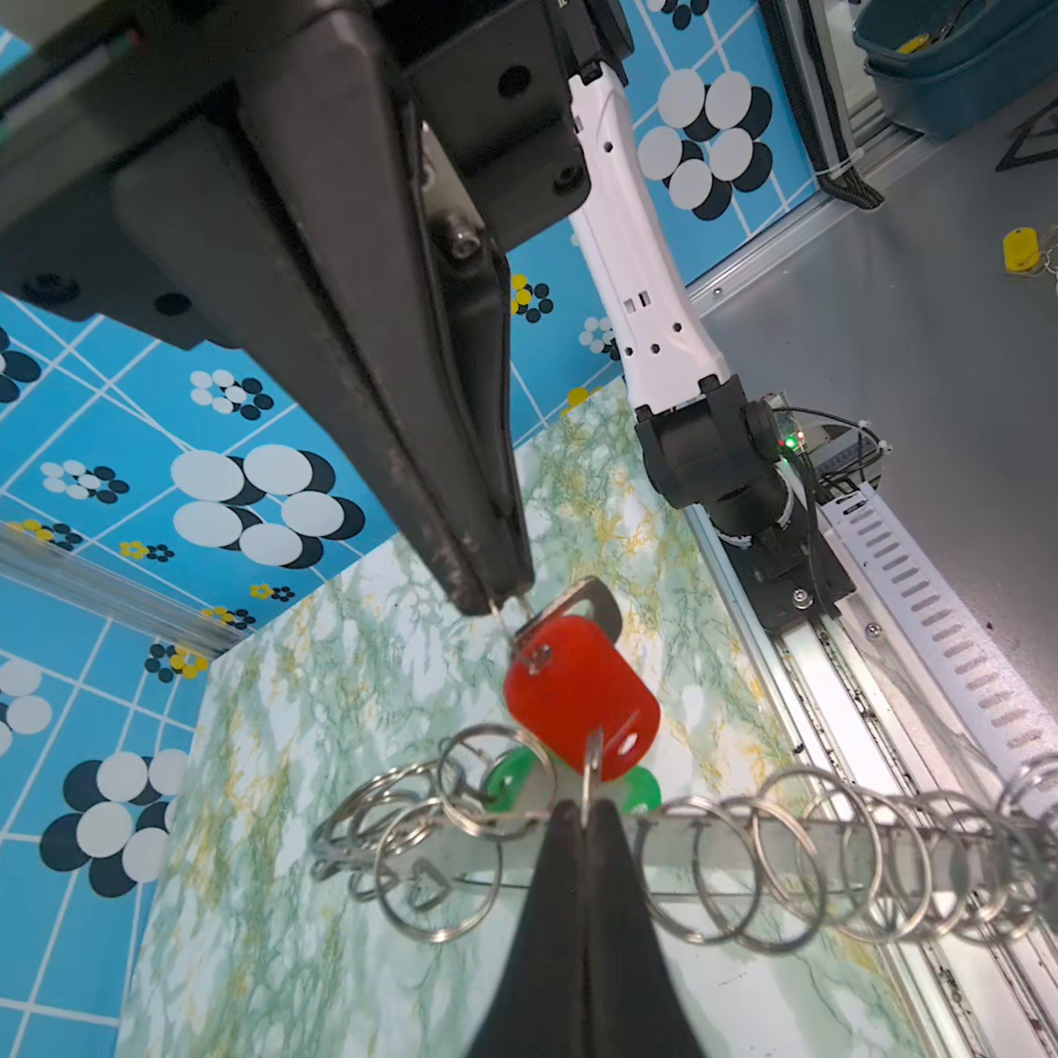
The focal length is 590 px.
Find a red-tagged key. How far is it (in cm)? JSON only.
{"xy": [580, 701], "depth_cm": 10.7}
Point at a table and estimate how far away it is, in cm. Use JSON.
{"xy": [283, 732], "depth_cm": 68.3}
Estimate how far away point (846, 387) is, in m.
0.51
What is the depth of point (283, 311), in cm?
8.7
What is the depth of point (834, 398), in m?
0.52
